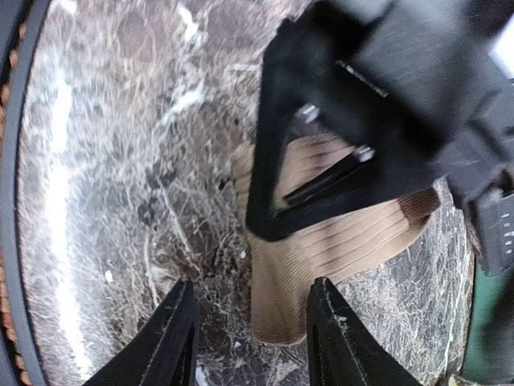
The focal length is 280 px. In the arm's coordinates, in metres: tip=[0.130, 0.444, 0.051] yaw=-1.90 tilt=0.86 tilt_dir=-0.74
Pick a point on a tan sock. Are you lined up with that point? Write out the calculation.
Tan sock: at (321, 257)
Going straight down, the gripper lands at: (221, 319)
Error right in the image ≈ 0.057 m
Error up in the image ≈ 0.032 m
Image right, in the arm's axes = (cos(yaw), sin(yaw)) = (cos(-1.90), sin(-1.90)) = (-0.323, -0.946)
Image up, in the arm's axes = (-sin(yaw), cos(yaw)) = (0.946, -0.323)
Move = error right * image right + error up * image up = 0.057 * (-0.323, -0.946) + 0.032 * (0.946, -0.323) = (0.012, -0.064) m
Goal = tip + move = (0.130, 0.444) + (0.012, -0.064) = (0.142, 0.380) m
Distance to move = sqrt(0.012^2 + (-0.064)^2) = 0.065 m
Lined up (within 0.02 m)? 0.065 >= 0.02, so no
